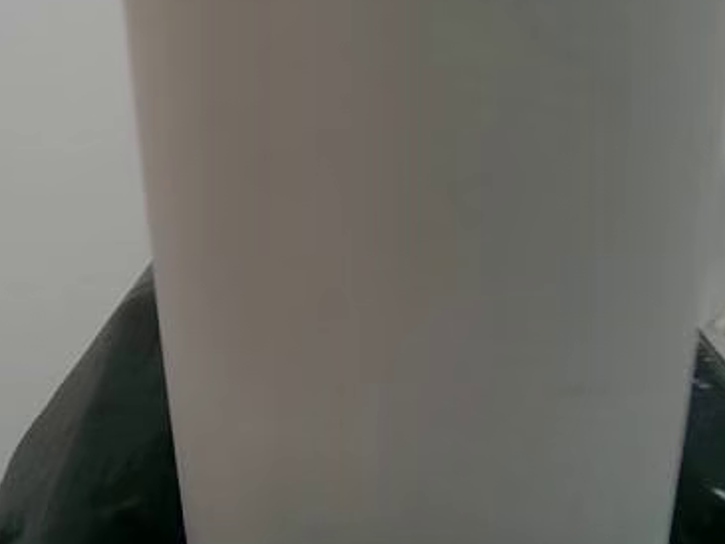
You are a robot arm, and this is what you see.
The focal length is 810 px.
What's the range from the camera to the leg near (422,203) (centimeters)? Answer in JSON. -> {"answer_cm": 5.7}
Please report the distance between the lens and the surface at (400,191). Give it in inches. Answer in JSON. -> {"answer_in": 2.2}
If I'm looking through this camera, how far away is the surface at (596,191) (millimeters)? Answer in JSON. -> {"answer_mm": 58}
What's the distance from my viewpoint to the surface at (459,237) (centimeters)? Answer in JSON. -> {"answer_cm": 5.8}
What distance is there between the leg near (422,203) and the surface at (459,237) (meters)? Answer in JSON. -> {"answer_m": 0.004}
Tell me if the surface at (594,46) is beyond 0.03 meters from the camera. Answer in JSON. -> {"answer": true}
